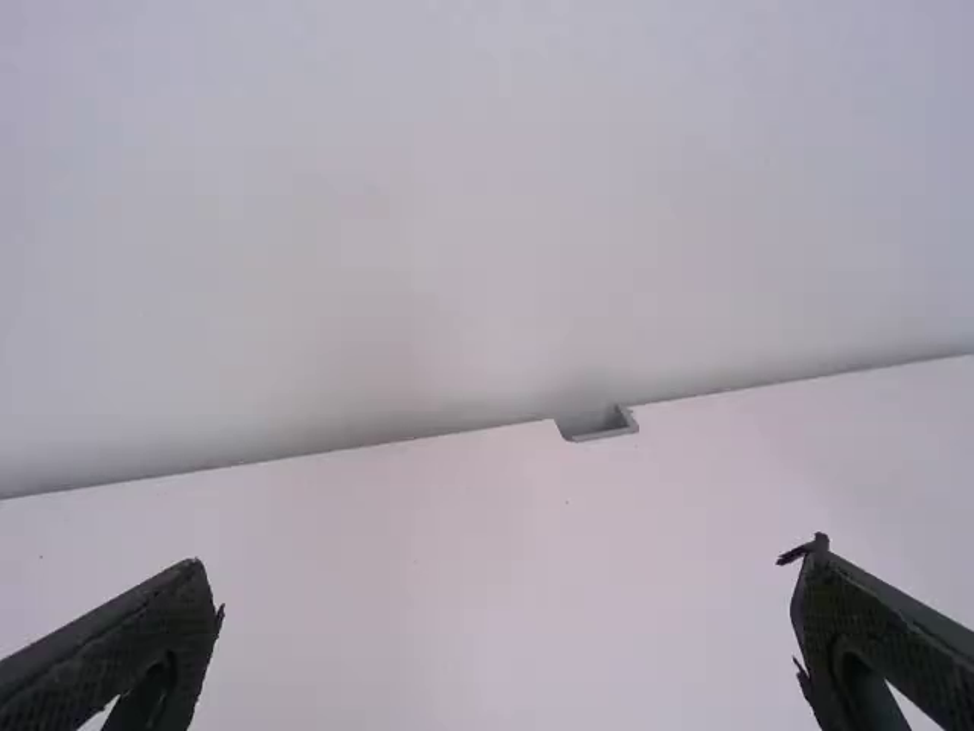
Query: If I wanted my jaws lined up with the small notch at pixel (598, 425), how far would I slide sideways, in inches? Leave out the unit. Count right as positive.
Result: 3
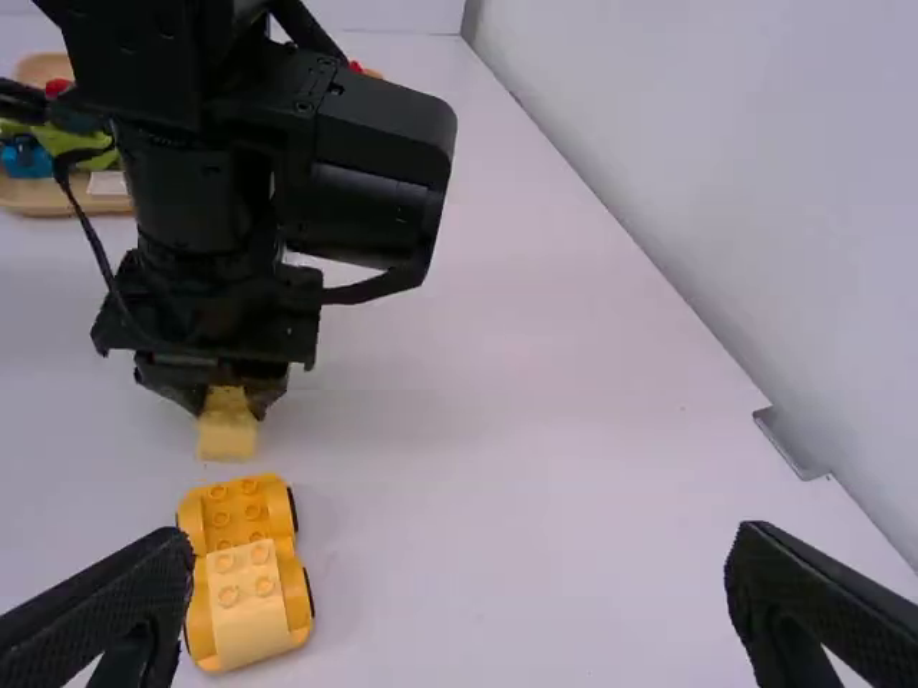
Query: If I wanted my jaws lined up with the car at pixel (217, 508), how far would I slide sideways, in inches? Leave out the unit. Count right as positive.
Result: -5
